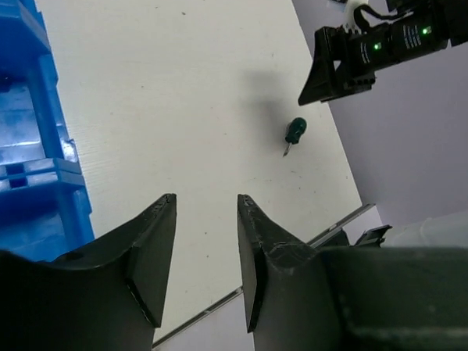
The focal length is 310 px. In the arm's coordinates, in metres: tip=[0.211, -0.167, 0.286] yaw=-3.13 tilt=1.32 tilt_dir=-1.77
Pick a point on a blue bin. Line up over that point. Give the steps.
Blue bin: at (43, 163)
Spot straight below the gripper: (64, 245)
Offset right in the picture ≈ -0.052 m
Offset up in the picture ≈ 0.055 m
Picture right, in the arm's axes = (cos(yaw), sin(yaw)) = (cos(-3.13), sin(-3.13)) = (-1.000, -0.012)
Picture up, in the arm's axes = (-sin(yaw), cos(yaw)) = (0.012, -1.000)
Move = offset right * picture right + offset up * picture up = -0.052 * (-1.000, -0.012) + 0.055 * (0.012, -1.000) = (0.053, -0.054) m
Target = tip + move = (0.211, -0.167) + (0.053, -0.054) = (0.264, -0.221) m
Length of the move = sqrt(0.053^2 + (-0.054)^2) = 0.076 m
Already lined up (within 0.02 m)? 0.076 >= 0.02, so no
